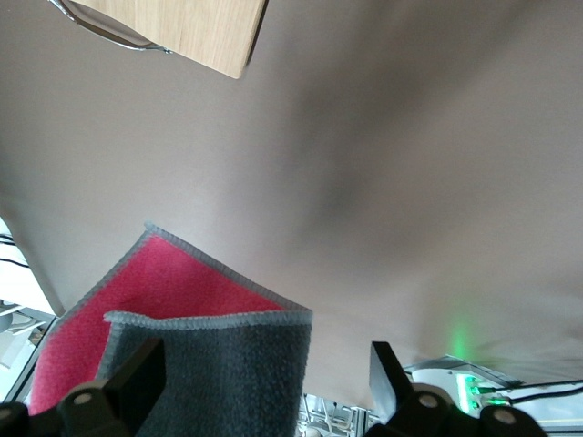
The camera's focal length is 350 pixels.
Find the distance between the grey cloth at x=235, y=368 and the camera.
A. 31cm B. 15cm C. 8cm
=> B.
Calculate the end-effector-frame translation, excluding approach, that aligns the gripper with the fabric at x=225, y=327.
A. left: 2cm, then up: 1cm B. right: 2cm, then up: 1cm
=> A.
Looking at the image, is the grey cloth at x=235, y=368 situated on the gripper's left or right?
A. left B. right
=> A.
